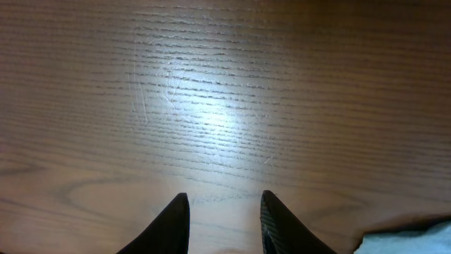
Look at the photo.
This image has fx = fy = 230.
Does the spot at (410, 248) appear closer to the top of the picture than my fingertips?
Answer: No
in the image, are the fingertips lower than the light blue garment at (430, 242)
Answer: No
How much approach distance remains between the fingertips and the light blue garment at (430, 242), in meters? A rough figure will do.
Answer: 0.07 m
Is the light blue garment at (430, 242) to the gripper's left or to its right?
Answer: Right
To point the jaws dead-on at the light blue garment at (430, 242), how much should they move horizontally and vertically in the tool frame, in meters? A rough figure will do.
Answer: 0.18 m right, 0.10 m down
